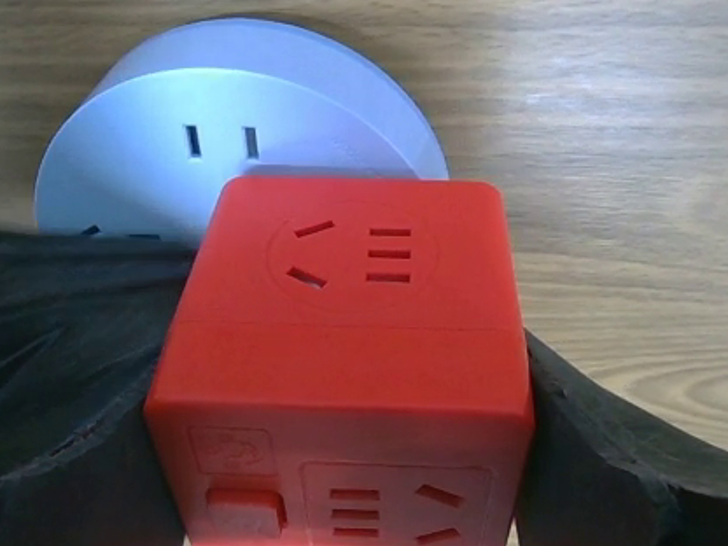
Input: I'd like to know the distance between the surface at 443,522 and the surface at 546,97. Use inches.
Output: 4.2 inches
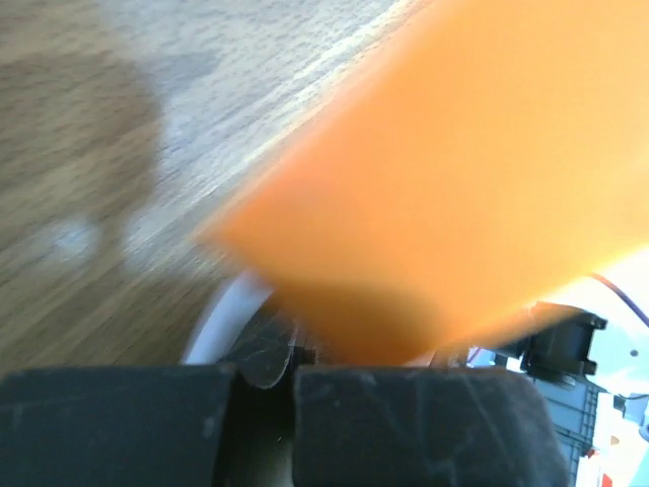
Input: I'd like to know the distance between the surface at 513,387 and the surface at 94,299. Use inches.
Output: 3.2 inches
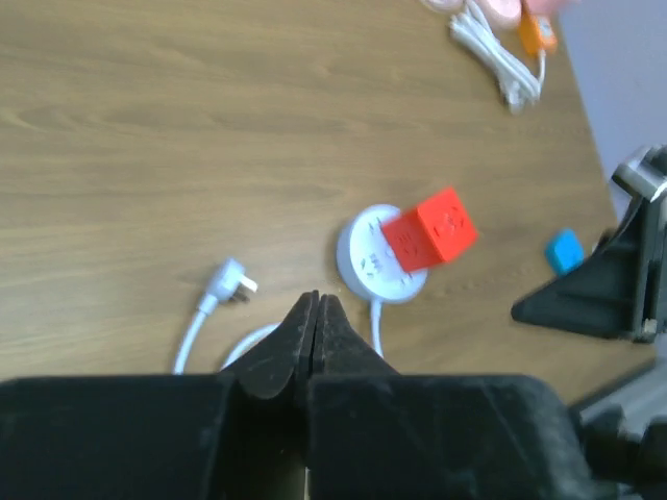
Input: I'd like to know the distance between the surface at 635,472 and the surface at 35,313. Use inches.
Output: 21.5 inches
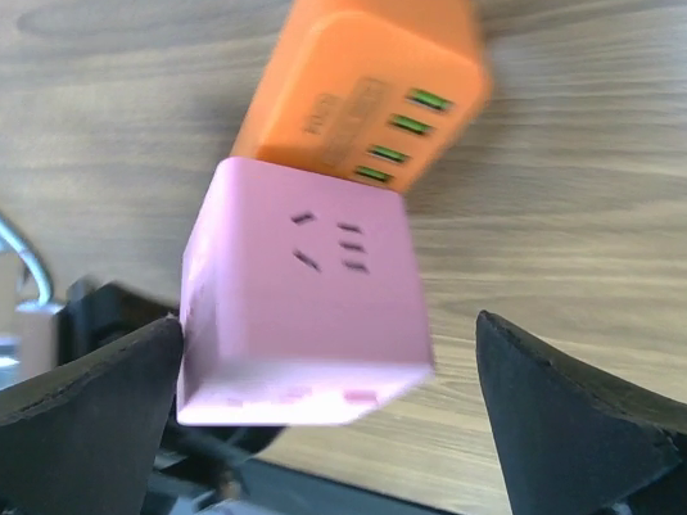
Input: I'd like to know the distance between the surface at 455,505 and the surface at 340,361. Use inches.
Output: 13.2 inches
